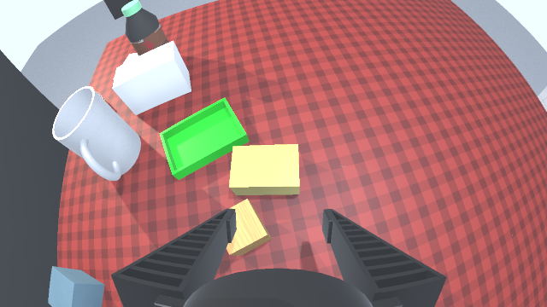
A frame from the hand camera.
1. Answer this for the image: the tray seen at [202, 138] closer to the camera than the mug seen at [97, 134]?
nope
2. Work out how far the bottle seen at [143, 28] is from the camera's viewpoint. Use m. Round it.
0.27 metres
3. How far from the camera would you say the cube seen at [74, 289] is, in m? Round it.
0.16 metres
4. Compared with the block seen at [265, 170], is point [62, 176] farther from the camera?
yep
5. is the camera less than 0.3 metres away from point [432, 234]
yep
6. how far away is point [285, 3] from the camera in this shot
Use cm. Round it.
42 centimetres
